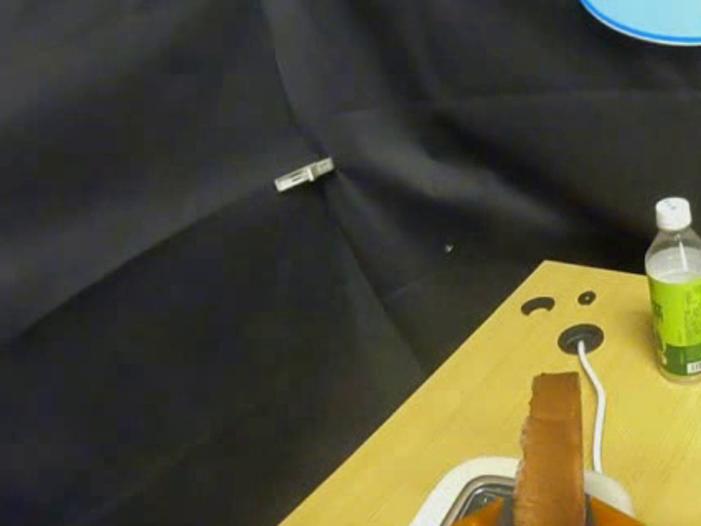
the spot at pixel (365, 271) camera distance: 42.2 inches.
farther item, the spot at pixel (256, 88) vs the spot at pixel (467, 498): The spot at pixel (256, 88).
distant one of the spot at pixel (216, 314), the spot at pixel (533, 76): The spot at pixel (216, 314).
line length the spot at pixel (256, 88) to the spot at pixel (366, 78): 8.0 inches.
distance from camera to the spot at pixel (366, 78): 35.6 inches.
